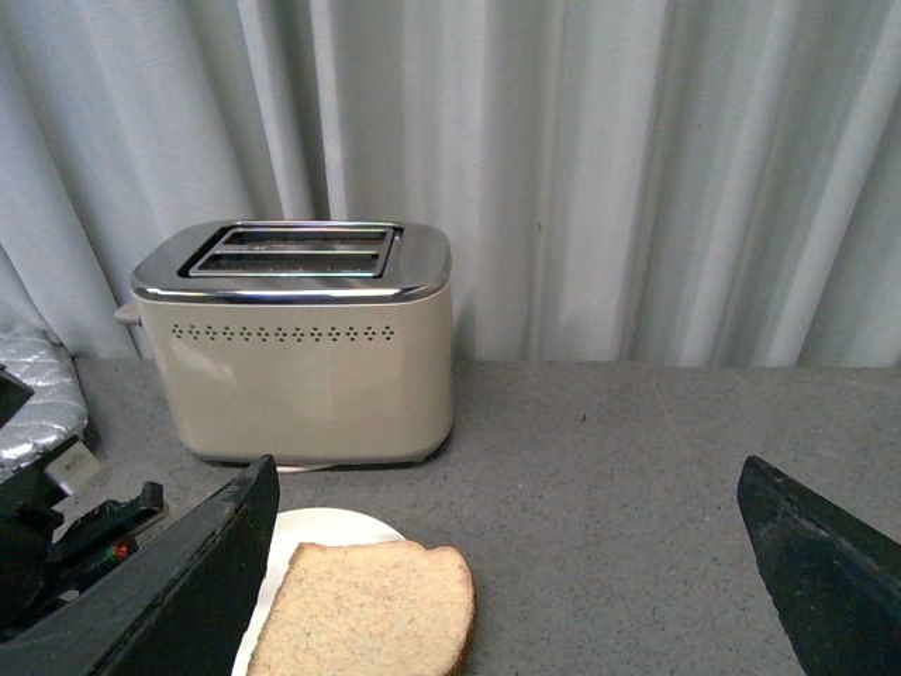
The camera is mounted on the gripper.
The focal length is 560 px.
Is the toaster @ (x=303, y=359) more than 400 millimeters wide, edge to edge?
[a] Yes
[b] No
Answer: [b] No
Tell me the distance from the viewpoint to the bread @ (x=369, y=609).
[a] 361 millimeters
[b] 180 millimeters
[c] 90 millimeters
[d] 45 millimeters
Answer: [a] 361 millimeters
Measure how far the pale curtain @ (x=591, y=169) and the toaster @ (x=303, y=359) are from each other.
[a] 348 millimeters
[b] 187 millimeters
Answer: [a] 348 millimeters
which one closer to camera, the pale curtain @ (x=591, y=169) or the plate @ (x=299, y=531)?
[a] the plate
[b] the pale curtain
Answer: [a] the plate
